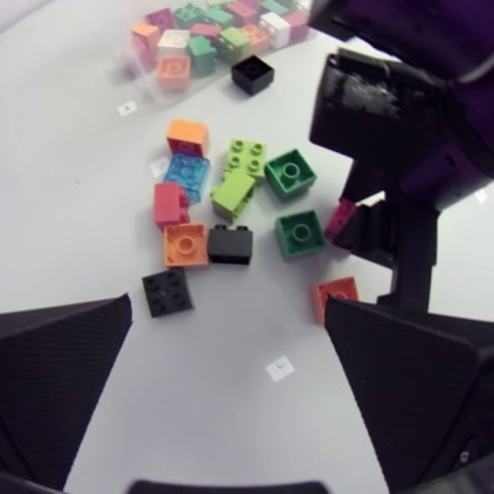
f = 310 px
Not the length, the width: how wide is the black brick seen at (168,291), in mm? Maybe 32 millimetres.
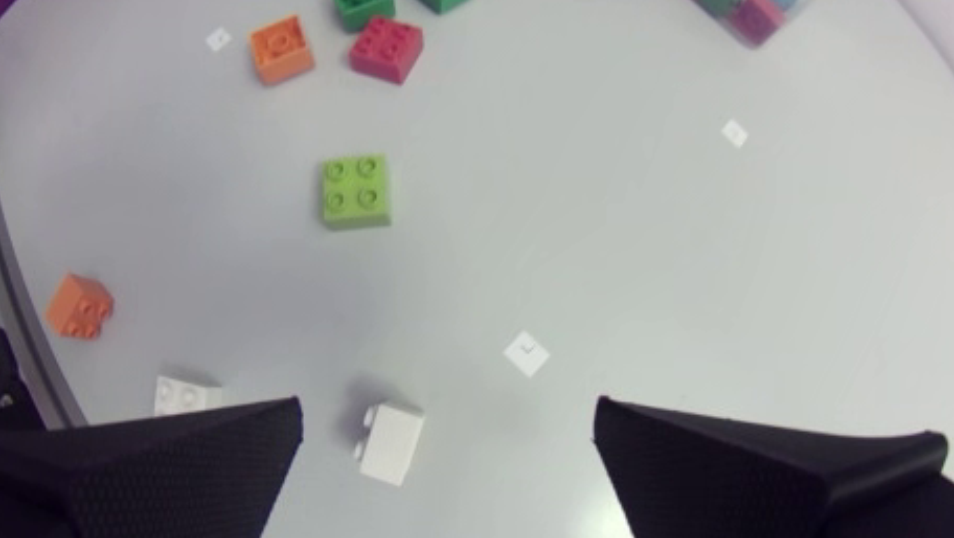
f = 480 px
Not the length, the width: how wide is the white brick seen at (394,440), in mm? Maybe 23 millimetres.
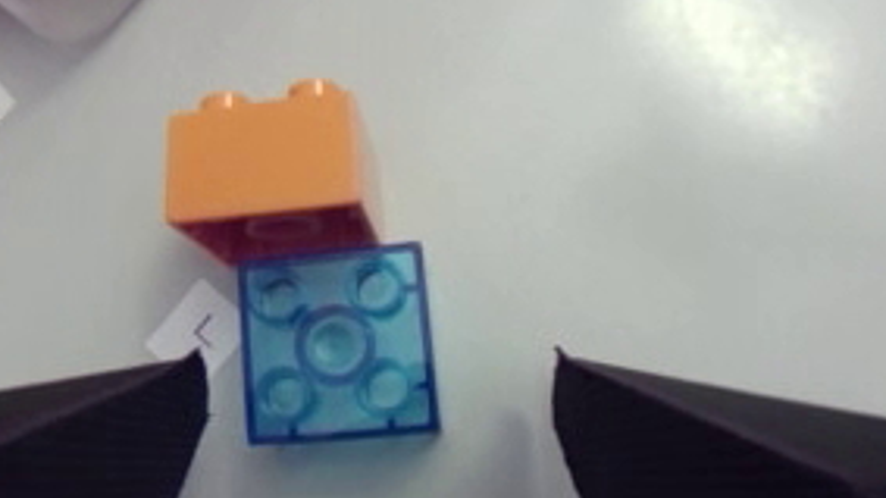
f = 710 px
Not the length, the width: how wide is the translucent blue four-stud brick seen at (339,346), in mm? Maybe 30 millimetres.
